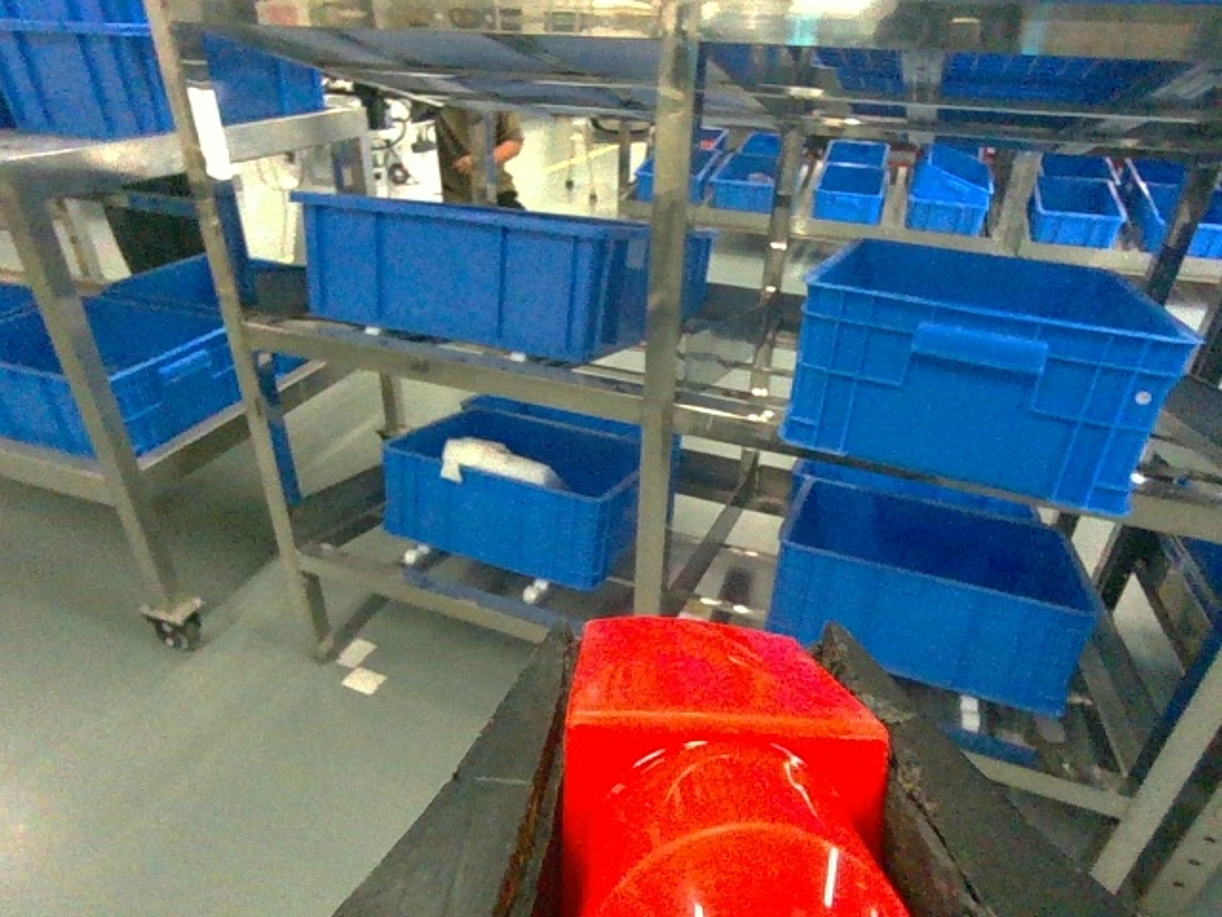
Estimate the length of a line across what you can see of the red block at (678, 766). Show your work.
Real size ≈ 3.3 cm
Edge pixels: (562, 766), (888, 766)
Apparent size = 888 - 562 = 326 px
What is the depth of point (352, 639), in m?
1.518
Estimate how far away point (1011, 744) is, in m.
1.023
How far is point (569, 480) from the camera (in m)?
1.525
